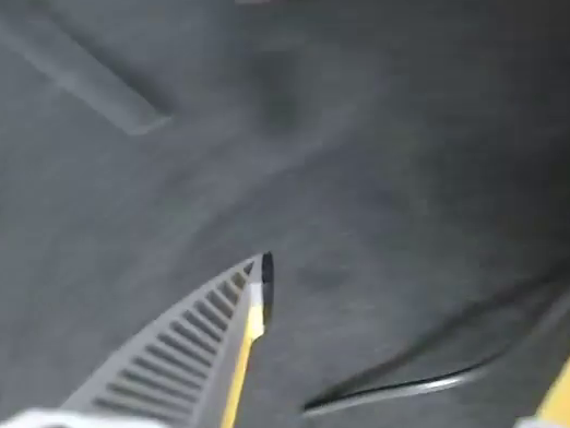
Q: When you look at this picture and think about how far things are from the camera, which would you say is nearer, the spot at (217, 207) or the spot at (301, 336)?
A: the spot at (217, 207)
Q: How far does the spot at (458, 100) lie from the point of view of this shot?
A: approximately 143 mm
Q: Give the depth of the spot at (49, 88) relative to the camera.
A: approximately 139 mm
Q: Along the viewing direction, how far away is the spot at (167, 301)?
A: approximately 179 mm
